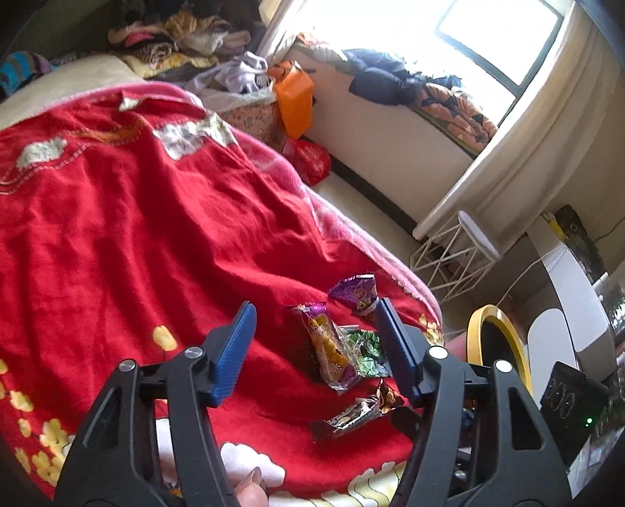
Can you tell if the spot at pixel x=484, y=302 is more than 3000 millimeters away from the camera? no
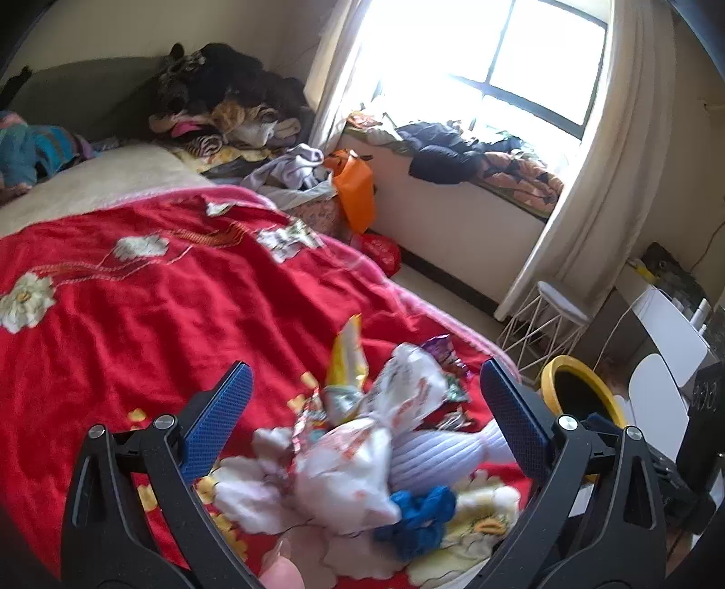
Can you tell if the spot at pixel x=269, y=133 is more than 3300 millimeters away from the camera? no
